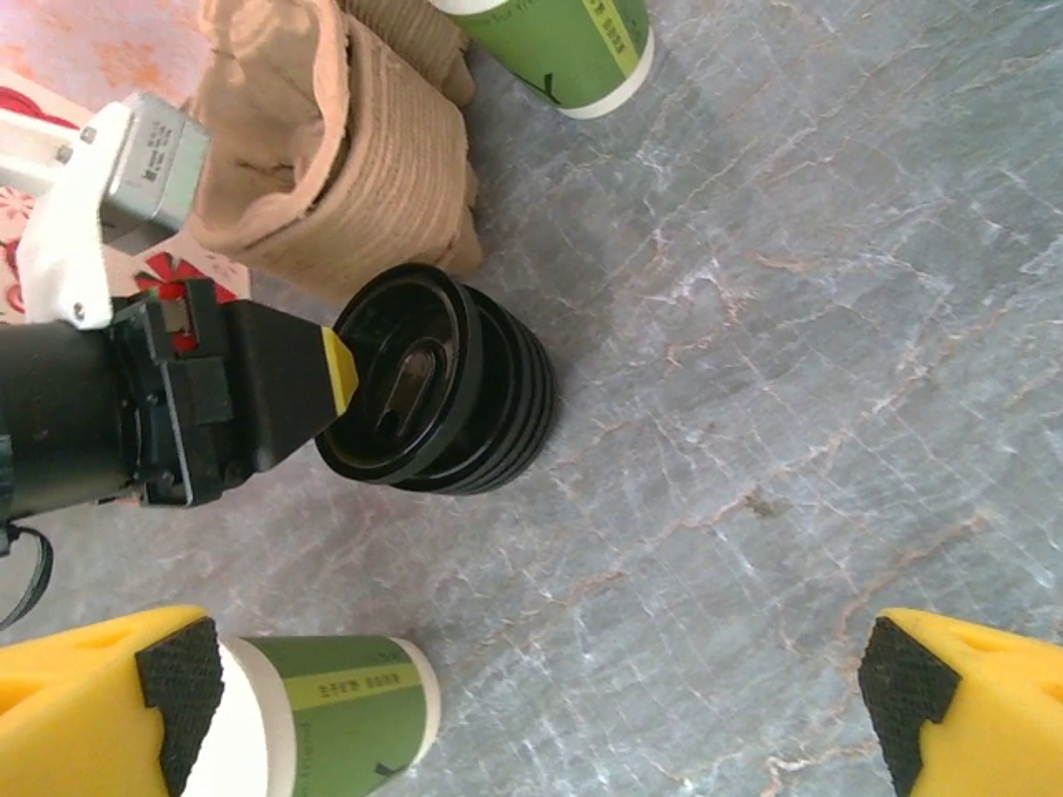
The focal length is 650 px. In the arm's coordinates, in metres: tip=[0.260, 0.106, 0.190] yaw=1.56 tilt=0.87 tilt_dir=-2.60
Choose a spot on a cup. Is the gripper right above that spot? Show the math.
Cup: pixel (323, 714)
Spot straight below the gripper: (794, 589)
Gap right in the image ≈ -0.154 m
Gap up in the image ≈ -0.045 m
Image right, in the arm's axes = (cos(yaw), sin(yaw)) = (cos(1.56), sin(1.56)) = (0.011, 1.000)
Image up, in the arm's axes = (-sin(yaw), cos(yaw)) = (-1.000, 0.011)
Move = gap right × image right + gap up × image up = -0.154 × (0.011, 1.000) + (-0.045) × (-1.000, 0.011) = (0.043, -0.154) m
Goal = tip + move = (0.260, 0.106) + (0.043, -0.154) = (0.303, -0.048) m
Length of the move = √(0.043² + (-0.154)²) = 0.160 m
Lined up (within 0.02 m)? 0.160 ≥ 0.02, so no
